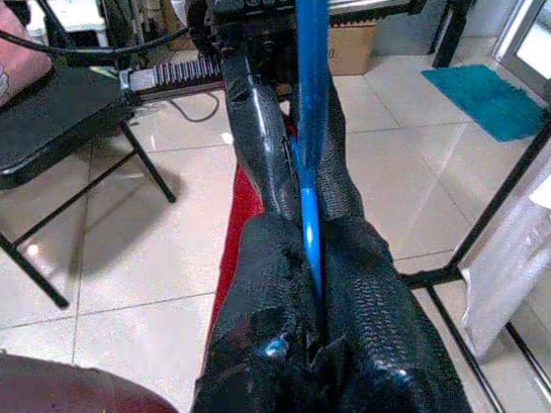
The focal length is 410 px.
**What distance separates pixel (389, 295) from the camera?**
Approximately 64 mm.

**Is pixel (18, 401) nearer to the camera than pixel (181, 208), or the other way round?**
Pixel (18, 401).

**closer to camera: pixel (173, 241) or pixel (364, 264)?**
Pixel (364, 264).

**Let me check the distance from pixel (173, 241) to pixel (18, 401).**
Approximately 805 mm.

